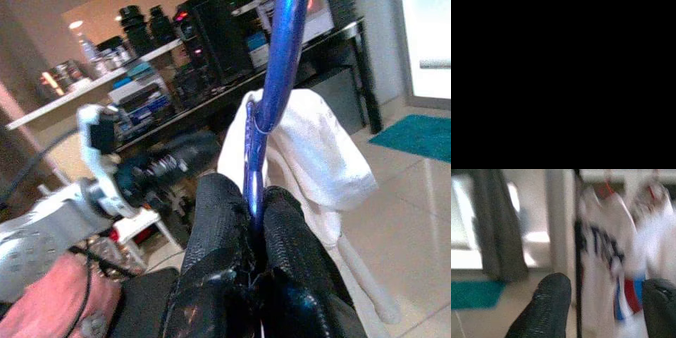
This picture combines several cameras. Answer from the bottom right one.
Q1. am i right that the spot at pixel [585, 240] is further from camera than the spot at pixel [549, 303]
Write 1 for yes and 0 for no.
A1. 1

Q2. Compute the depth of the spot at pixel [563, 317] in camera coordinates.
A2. The estimated depth of the spot at pixel [563, 317] from the camera is 7.3 cm.

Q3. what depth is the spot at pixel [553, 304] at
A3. Measured from the camera, the spot at pixel [553, 304] is 7.3 cm away.

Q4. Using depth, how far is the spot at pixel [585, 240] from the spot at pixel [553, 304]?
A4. From the spot at pixel [585, 240] to the spot at pixel [553, 304] it is 69.6 cm.

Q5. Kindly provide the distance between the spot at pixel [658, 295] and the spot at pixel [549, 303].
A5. The vector from the spot at pixel [658, 295] to the spot at pixel [549, 303] has a length of 4.0 cm.

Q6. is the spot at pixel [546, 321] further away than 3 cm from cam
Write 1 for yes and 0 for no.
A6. 1

